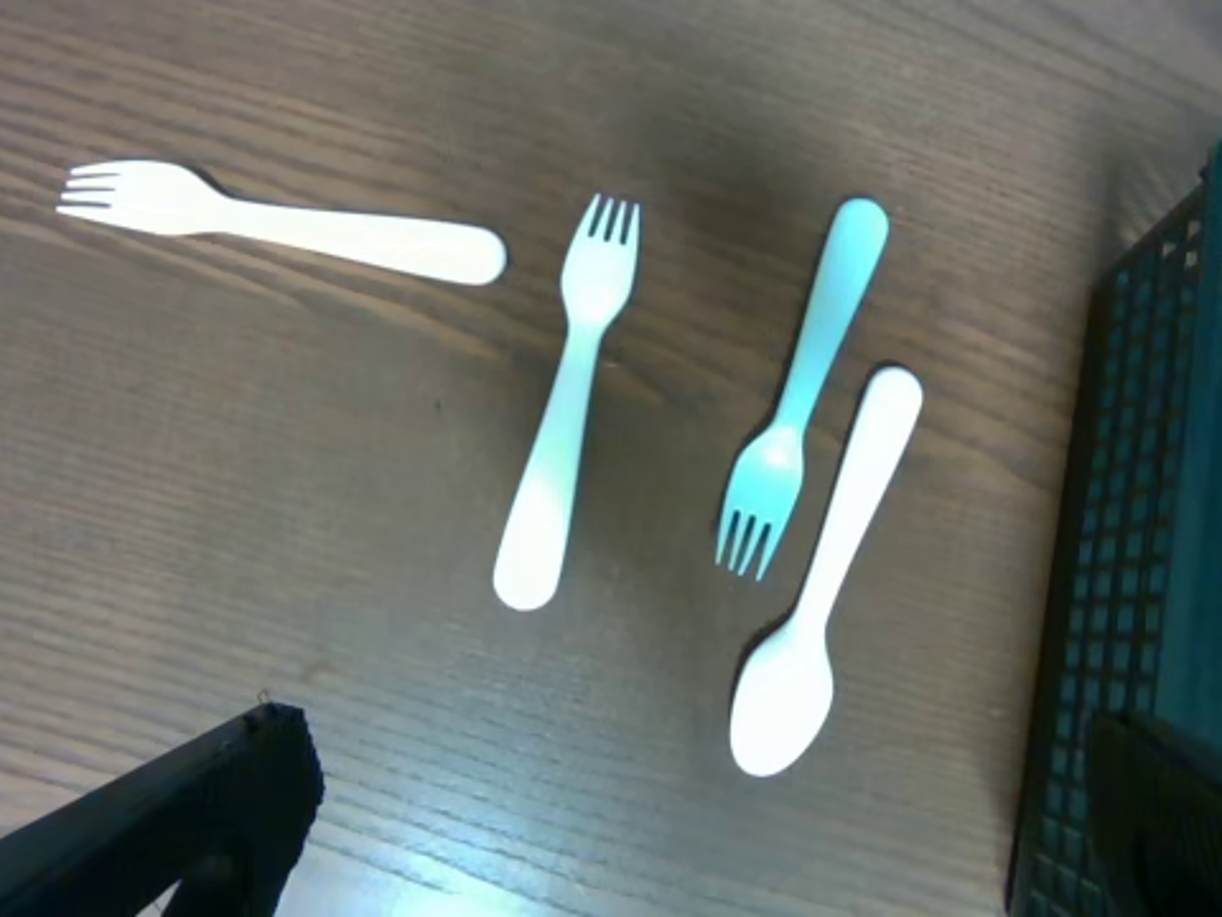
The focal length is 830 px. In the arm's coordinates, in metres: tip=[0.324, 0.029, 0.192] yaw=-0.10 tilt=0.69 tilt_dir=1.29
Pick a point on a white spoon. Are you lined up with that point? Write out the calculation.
White spoon: at (782, 686)
Where the gripper would land if it went straight down: (602, 677)
Offset right in the picture ≈ 0.064 m
Offset up in the picture ≈ -0.003 m
Picture right, in the arm's axes = (cos(yaw), sin(yaw)) = (cos(-0.10), sin(-0.10)) = (0.995, -0.100)
Picture up, in the arm's axes = (-sin(yaw), cos(yaw)) = (0.100, 0.995)
Move = offset right · picture right + offset up · picture up = 0.064 · (0.995, -0.100) + (-0.003) · (0.100, 0.995) = (0.063, -0.009) m
New position = tip + move = (0.324, 0.029) + (0.063, -0.009) = (0.387, 0.020) m
Distance to move = √(0.063² + (-0.009)²) = 0.064 m
Lined up (within 0.02 m)? 0.064 ≥ 0.02, so no
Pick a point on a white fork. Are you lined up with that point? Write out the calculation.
White fork: at (143, 194)
Where the gripper would land if it went straight down: (602, 677)
Offset right in the picture ≈ -0.172 m
Offset up in the picture ≈ 0.169 m
Picture right, in the arm's axes = (cos(yaw), sin(yaw)) = (cos(-0.10), sin(-0.10)) = (0.995, -0.100)
Picture up, in the arm's axes = (-sin(yaw), cos(yaw)) = (0.100, 0.995)
Move = offset right · picture right + offset up · picture up = -0.172 · (0.995, -0.100) + 0.169 · (0.100, 0.995) = (-0.154, 0.185) m
New position = tip + move = (0.324, 0.029) + (-0.154, 0.185) = (0.170, 0.214) m
Distance to move = √((-0.154)² + 0.185²) = 0.241 m
Lined up (within 0.02 m)? 0.241 ≥ 0.02, so no
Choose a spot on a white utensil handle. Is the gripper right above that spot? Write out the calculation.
White utensil handle: at (892, 406)
Where the gripper would land if it went straight down: (602, 677)
Offset right in the picture ≈ 0.107 m
Offset up in the picture ≈ 0.102 m
Picture right, in the arm's axes = (cos(yaw), sin(yaw)) = (cos(-0.10), sin(-0.10)) = (0.995, -0.100)
Picture up, in the arm's axes = (-sin(yaw), cos(yaw)) = (0.100, 0.995)
Move = offset right · picture right + offset up · picture up = 0.107 · (0.995, -0.100) + 0.102 · (0.100, 0.995) = (0.117, 0.091) m
New position = tip + move = (0.324, 0.029) + (0.117, 0.091) = (0.441, 0.120) m
Distance to move = √(0.117² + 0.091²) = 0.148 m
Lined up (within 0.02 m)? 0.148 ≥ 0.02, so no
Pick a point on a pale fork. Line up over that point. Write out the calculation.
Pale fork: at (602, 255)
Where the gripper would land if it went straight down: (602, 677)
Offset right in the picture ≈ -0.006 m
Offset up in the picture ≈ 0.155 m
Picture right, in the arm's axes = (cos(yaw), sin(yaw)) = (cos(-0.10), sin(-0.10)) = (0.995, -0.100)
Picture up, in the arm's axes = (-sin(yaw), cos(yaw)) = (0.100, 0.995)
Move = offset right · picture right + offset up · picture up = -0.006 · (0.995, -0.100) + 0.155 · (0.100, 0.995) = (0.010, 0.155) m
New position = tip + move = (0.324, 0.029) + (0.010, 0.155) = (0.334, 0.184) m
Distance to move = √(0.010² + 0.155²) = 0.155 m
Lined up before moving (within 0.02 m)? 0.155 ≥ 0.02, so no
